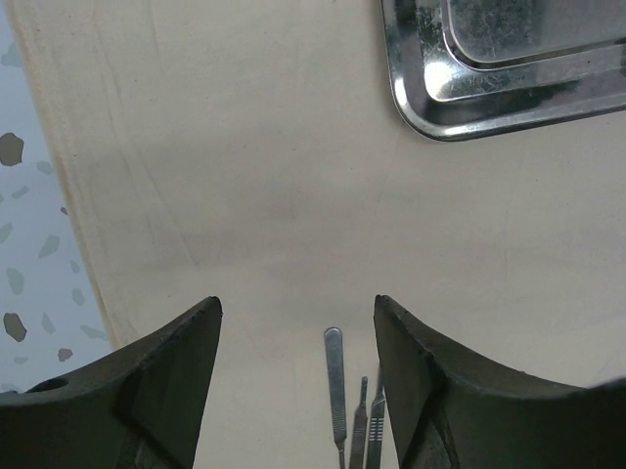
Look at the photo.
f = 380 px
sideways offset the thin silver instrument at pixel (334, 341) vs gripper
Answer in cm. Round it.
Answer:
right 2 cm
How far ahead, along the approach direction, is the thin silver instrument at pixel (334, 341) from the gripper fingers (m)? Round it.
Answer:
~0.04 m
